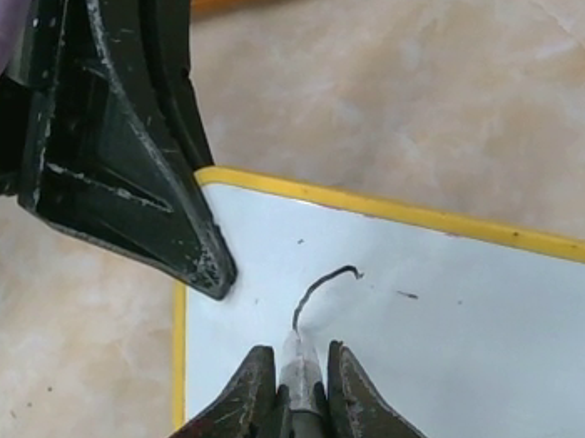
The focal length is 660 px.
Looking at this photo, is the surface at 310,84 farther from the camera than the surface at 127,34? Answer yes or no.
=> yes
How far do you reckon the surface at 131,365 is from the surface at 94,266?
=> 0.078 m
Check whether the distance from the camera to the surface at 131,365 is below 0.19 m. Answer yes or no.
=> no
How far does the camera sit from the surface at 266,15?
=> 0.483 m
